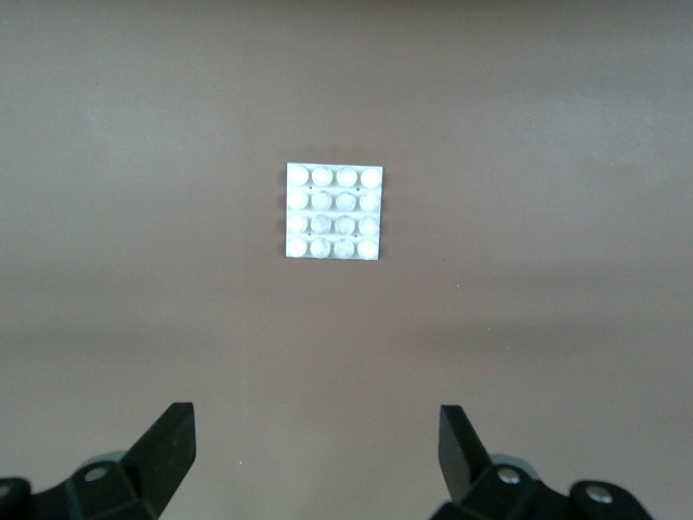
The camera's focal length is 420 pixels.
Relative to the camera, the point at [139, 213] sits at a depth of fifty-seven centimetres.
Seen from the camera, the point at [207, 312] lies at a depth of sixty centimetres.
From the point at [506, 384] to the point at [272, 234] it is forty centimetres.
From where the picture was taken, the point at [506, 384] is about sixty-two centimetres away.
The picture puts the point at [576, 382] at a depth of sixty-two centimetres.
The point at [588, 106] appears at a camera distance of fifty-five centimetres.
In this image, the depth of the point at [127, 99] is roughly fifty-four centimetres.
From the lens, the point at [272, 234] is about fifty-eight centimetres away.
